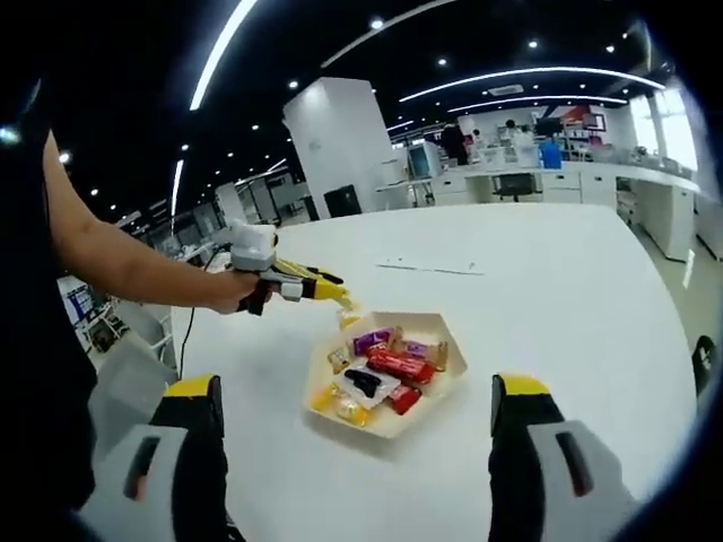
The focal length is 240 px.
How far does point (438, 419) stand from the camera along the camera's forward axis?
21.4 cm

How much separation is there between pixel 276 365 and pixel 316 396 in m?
0.146

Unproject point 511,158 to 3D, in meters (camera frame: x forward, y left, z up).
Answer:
(1.780, -1.515, 1.141)

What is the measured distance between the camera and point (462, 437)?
18.3cm

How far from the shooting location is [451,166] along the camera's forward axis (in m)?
3.029

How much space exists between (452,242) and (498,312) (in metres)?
0.344

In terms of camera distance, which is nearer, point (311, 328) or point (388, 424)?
point (388, 424)

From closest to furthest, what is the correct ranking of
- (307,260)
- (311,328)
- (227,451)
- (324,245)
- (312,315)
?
1. (227,451)
2. (311,328)
3. (312,315)
4. (307,260)
5. (324,245)

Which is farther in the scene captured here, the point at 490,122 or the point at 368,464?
the point at 490,122

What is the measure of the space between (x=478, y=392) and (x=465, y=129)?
6.875 metres

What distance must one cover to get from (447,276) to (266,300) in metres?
0.363

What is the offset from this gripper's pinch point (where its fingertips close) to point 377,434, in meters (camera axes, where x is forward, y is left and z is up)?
(0.068, -0.009, -0.102)

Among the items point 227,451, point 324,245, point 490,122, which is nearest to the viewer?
point 227,451

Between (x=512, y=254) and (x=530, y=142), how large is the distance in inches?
79.63

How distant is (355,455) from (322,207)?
3587 millimetres

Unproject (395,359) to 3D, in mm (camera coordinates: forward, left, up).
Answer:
(281, -48, -106)

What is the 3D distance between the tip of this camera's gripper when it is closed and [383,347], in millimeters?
198

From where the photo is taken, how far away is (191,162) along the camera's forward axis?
11.931 feet

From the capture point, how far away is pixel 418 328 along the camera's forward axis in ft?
1.135

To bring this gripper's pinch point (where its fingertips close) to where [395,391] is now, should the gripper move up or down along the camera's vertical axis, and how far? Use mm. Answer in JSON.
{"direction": "down", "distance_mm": 80}

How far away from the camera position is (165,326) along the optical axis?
1.343m

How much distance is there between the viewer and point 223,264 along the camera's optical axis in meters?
1.357

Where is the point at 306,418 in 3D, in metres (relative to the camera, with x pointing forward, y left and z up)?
(0.265, 0.066, -0.188)

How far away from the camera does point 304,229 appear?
1.588m

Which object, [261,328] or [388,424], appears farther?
[261,328]

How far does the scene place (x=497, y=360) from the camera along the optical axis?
0.826 ft

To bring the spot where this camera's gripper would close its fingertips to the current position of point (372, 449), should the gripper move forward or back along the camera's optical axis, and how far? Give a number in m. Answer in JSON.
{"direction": "forward", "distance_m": 0.076}
